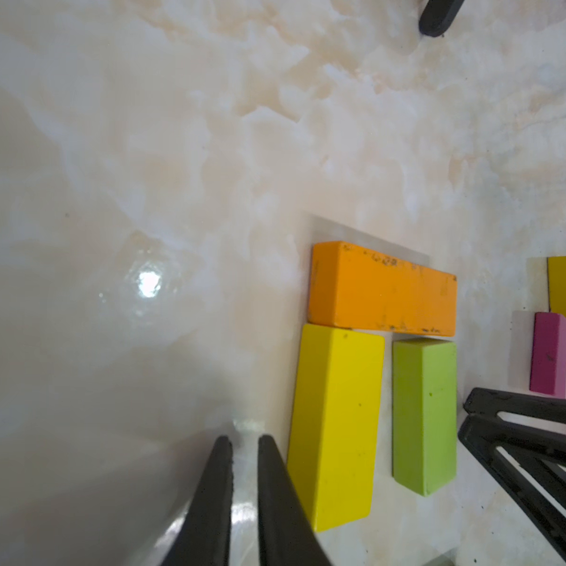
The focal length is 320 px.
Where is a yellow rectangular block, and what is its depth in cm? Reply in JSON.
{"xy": [331, 458], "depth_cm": 10.4}
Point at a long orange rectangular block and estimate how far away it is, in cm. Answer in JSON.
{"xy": [371, 291], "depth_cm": 11.8}
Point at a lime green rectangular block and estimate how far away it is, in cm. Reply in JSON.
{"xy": [425, 403], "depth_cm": 13.5}
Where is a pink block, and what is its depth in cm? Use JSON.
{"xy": [551, 325], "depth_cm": 24.8}
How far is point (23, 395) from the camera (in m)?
0.071
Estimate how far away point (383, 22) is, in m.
0.149
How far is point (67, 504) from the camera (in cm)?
7.5
